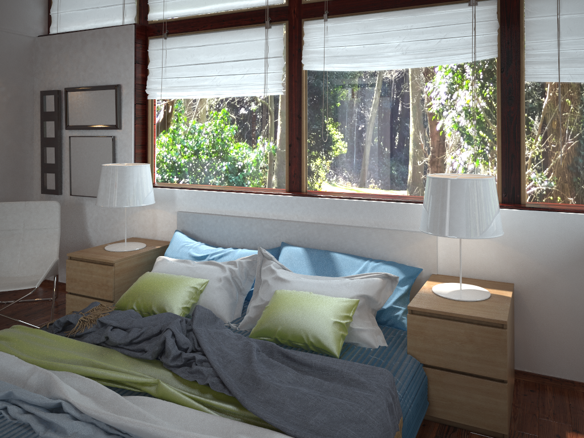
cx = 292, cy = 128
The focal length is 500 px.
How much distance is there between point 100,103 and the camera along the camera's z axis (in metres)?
4.04

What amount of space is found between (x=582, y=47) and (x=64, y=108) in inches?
153

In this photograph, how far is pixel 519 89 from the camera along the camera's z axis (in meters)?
2.81

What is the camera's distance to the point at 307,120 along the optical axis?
3.40 meters

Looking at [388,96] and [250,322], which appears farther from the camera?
[388,96]

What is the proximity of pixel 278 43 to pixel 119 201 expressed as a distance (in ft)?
4.99

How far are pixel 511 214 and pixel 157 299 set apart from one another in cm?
197

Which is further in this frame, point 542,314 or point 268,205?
point 268,205

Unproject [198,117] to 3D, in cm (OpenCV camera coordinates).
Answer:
(-72, -9, 382)

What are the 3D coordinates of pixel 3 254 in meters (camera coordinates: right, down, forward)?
(-2.13, 0.93, 3.67)

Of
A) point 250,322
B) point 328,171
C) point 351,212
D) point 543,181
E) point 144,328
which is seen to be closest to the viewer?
point 144,328

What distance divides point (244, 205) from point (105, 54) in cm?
176

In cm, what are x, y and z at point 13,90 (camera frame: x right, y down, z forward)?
(-240, -33, 428)

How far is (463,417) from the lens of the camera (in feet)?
7.19

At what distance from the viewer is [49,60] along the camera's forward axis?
437cm

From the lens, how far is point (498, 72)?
112 inches

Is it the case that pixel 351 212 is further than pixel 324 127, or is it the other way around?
pixel 324 127

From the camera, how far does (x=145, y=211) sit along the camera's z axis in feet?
12.7

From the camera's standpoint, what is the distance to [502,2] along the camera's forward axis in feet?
9.36

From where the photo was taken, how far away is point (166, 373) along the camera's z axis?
1950 mm

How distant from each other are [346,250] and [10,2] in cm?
351

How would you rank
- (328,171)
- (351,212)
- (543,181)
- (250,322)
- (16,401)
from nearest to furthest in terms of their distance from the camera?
(16,401)
(250,322)
(543,181)
(351,212)
(328,171)

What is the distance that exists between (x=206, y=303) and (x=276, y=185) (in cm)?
102
